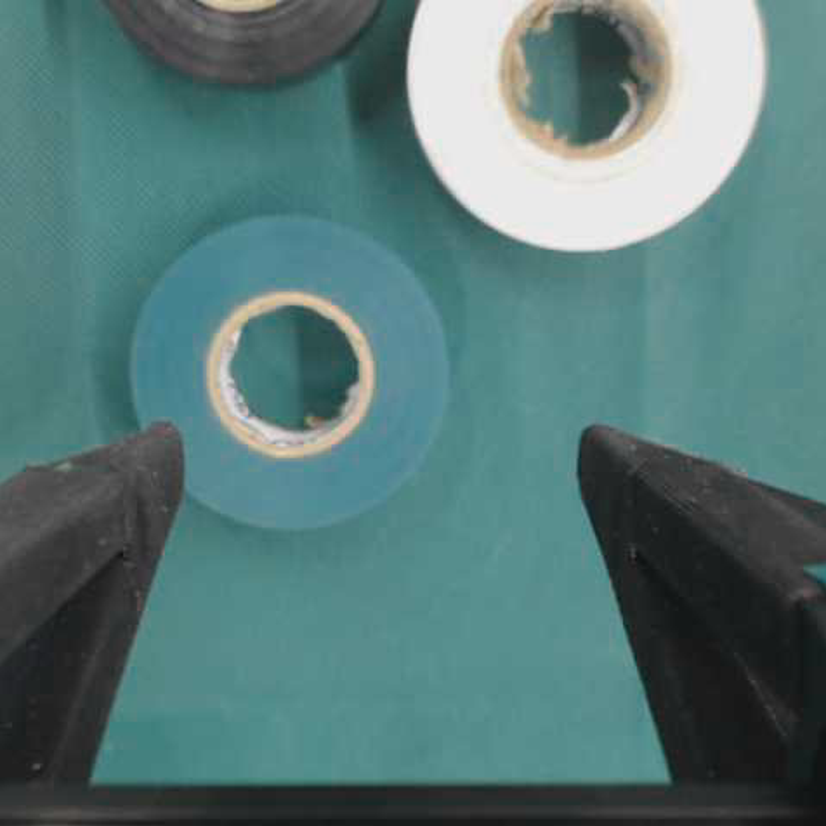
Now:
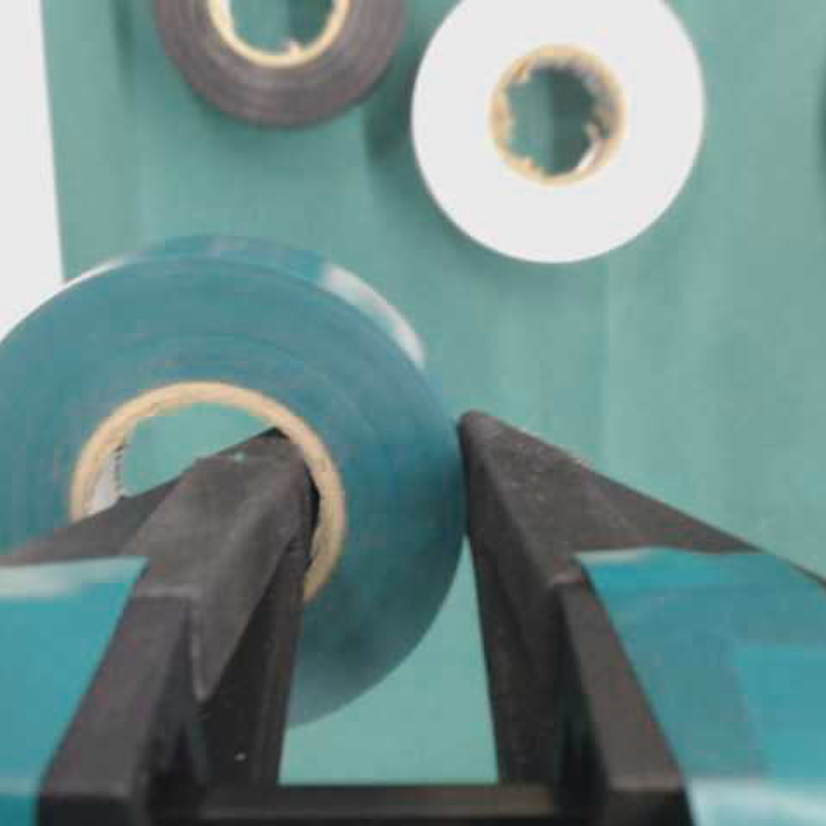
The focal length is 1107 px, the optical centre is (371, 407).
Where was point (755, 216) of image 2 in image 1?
out of view
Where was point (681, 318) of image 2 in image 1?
[734, 316]
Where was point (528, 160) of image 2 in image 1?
[549, 127]
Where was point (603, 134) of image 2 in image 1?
[642, 92]
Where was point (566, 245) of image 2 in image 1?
[597, 231]
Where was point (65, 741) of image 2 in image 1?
on the gripper
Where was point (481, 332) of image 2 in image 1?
[492, 335]
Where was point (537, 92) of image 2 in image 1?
[559, 42]
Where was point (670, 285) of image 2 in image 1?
[721, 277]
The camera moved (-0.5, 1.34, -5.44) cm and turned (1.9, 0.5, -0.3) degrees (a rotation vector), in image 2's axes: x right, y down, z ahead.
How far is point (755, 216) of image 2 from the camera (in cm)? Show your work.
Match in image 1: out of view, so can't triangulate
Estimated depth ~ 31.6 cm
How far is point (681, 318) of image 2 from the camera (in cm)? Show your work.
Match in image 1: (734, 316)
Lens distortion: small
Without the rotation = (734, 316) rotated by (-1.9, -0.5, 0.3) degrees = (723, 355)
Shift in x = 723 - 681 = 42 px
Pixels from centre = 723 - 371 = 352 px
Depth = (focal length * move right - pixels from centre * move ahead) / shift = (1107 * (-0.5) - 352 * (-5.44)) / 42 = (-553.5 - (-1914.88)) / 42 = 1361.38 / 42 = 32.4 cm
